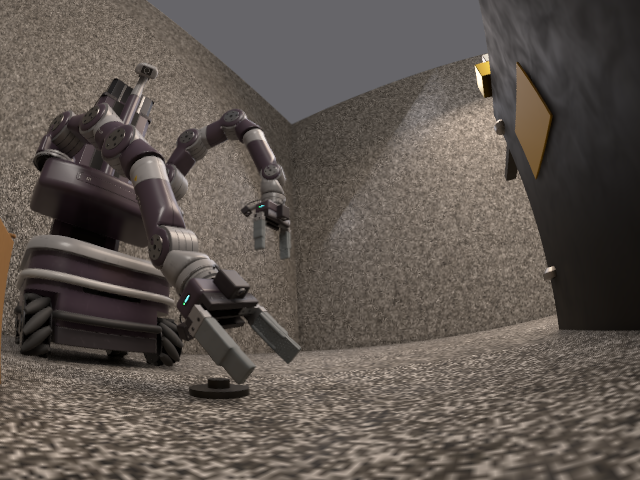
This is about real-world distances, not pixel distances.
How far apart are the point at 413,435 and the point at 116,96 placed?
1282 mm

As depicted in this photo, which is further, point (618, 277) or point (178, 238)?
point (178, 238)

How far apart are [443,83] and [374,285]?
6.953ft

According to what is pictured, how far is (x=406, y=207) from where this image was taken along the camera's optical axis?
241.3cm

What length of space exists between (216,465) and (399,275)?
230.2 centimetres

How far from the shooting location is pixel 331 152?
9.816ft

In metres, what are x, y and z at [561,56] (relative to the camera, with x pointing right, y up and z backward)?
(0.295, 0.224, -0.225)

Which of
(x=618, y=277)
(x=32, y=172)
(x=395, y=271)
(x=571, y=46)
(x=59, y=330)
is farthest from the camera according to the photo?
(x=395, y=271)

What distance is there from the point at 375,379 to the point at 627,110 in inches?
17.04

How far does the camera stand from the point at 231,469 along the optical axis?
0.314 feet

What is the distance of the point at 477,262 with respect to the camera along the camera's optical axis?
1996 millimetres

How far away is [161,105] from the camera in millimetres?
1733

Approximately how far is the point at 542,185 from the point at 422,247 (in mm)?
1814

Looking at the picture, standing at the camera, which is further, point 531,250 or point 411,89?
point 411,89

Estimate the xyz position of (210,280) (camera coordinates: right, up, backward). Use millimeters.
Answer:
(-137, -51, -352)

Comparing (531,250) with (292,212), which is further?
(292,212)

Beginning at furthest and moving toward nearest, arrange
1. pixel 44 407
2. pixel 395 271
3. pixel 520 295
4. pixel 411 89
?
pixel 411 89
pixel 395 271
pixel 520 295
pixel 44 407

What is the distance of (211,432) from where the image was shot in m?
0.147

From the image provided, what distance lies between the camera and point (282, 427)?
0.166 m

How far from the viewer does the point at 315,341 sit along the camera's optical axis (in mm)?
2500

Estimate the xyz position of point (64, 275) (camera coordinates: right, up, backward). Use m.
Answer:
(-0.478, -0.066, -0.405)

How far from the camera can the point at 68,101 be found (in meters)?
1.098

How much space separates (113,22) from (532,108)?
97.43 inches
